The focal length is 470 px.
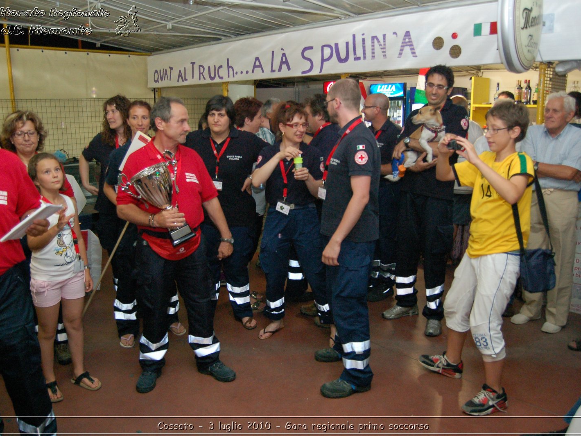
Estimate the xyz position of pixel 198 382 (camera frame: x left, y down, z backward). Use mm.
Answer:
(612, 1100, -3115)

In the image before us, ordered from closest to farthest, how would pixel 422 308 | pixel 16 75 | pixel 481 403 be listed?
pixel 481 403 < pixel 422 308 < pixel 16 75

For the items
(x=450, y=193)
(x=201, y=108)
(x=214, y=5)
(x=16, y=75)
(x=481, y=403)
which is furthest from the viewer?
(x=201, y=108)

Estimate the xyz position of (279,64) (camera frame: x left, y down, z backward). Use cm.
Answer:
(14, -193, -587)

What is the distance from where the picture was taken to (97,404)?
2.90m

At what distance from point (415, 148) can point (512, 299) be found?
74.7 inches

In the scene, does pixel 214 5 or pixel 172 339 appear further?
pixel 214 5

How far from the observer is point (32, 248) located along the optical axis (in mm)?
2464

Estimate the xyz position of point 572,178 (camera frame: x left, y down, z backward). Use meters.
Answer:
(-2.20, -0.30, -3.62)

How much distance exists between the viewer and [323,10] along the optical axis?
511cm

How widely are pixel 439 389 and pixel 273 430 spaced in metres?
1.11

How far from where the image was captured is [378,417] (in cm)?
270

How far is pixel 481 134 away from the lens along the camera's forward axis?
13.7 feet

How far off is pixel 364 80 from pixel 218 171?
7526mm

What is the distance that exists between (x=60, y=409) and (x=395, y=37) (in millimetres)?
4219

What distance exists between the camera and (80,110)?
8.04 m

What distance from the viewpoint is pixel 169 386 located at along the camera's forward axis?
3078 mm

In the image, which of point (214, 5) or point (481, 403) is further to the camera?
point (214, 5)

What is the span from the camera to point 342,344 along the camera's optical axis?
2978 millimetres

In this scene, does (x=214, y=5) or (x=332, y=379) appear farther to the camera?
(x=214, y=5)

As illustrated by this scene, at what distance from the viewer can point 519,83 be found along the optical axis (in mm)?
8480

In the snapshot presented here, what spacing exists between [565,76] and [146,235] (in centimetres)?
388

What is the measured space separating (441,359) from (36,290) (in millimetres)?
2605
